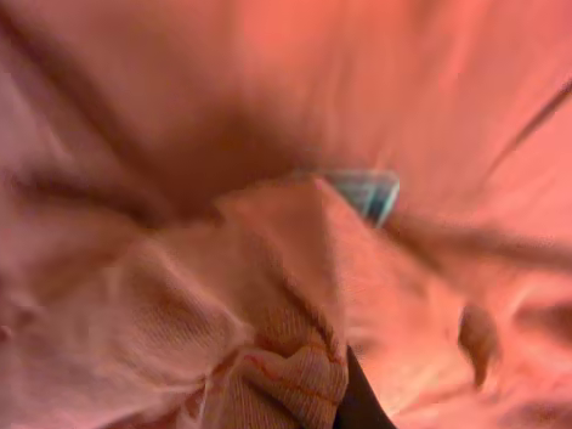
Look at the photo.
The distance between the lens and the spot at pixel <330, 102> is 13 centimeters.
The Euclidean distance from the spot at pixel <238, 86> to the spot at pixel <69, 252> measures 8 centimeters.
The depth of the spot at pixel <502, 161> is 14 centimeters.
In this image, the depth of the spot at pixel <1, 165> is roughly 14 centimeters.
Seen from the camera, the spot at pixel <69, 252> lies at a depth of 15 centimeters.
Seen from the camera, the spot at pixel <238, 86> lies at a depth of 13 centimeters.
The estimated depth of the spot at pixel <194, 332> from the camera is 12 centimeters.
